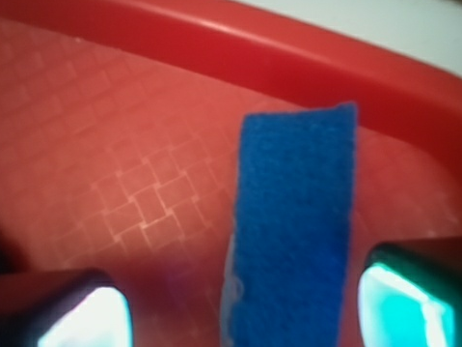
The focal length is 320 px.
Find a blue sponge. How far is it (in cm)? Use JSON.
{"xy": [286, 270], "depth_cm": 7.1}
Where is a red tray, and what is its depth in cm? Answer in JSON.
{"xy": [97, 136], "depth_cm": 8.7}
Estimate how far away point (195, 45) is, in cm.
8.3
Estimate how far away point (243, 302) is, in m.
0.070
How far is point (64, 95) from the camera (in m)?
0.088
